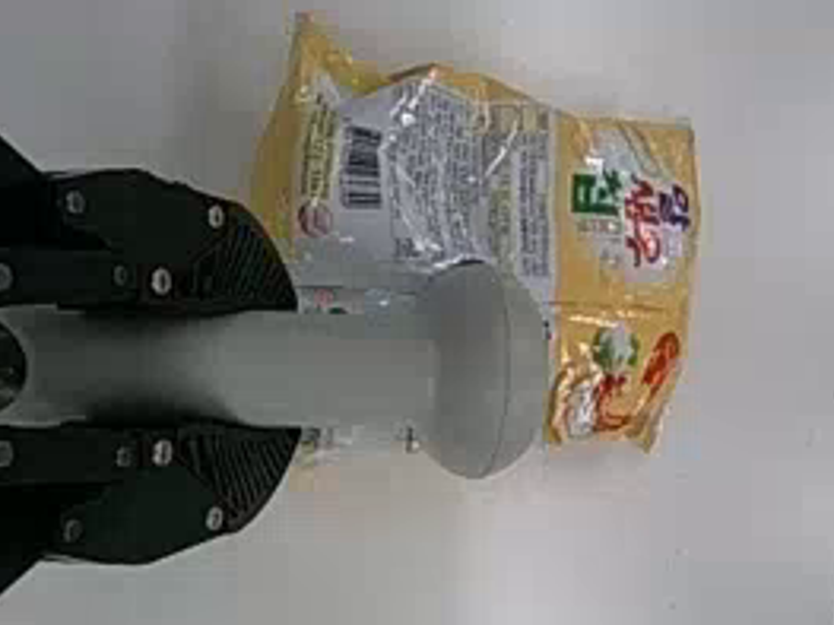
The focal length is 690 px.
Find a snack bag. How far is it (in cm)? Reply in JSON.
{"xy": [426, 172], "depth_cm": 27.6}
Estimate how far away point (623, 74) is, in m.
0.41
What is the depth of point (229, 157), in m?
0.28
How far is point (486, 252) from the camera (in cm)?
29.2
